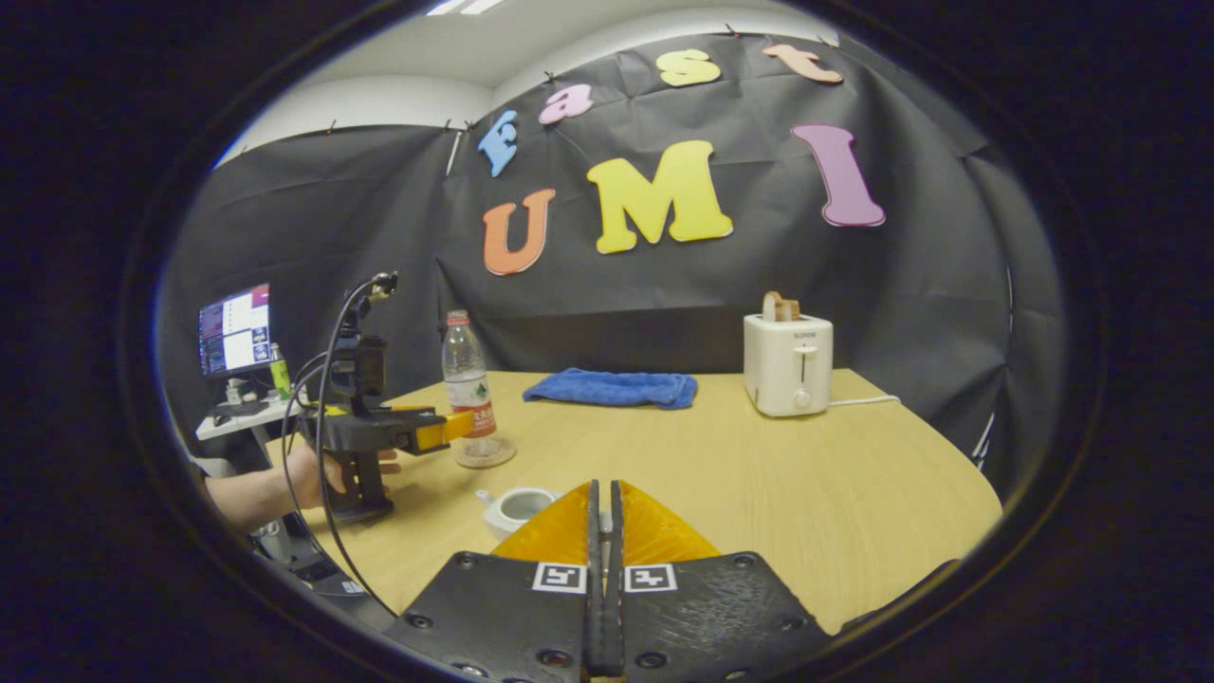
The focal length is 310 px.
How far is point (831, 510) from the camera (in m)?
0.220
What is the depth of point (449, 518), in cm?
28.4
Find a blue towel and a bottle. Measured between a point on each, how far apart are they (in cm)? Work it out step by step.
Blue towel: at (575, 385), depth ≈ 70.4 cm
Bottle: at (487, 452), depth ≈ 42.4 cm
Offset across the image ≈ 14.7 cm
Depth offset = 70.4 - 42.4 = 28.0 cm
Total distance = √(offset across the image² + depth offset²) = √(14.7² + 28.0²) = 31.6 cm
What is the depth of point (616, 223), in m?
0.756
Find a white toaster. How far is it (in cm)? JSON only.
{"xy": [790, 347], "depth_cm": 41.4}
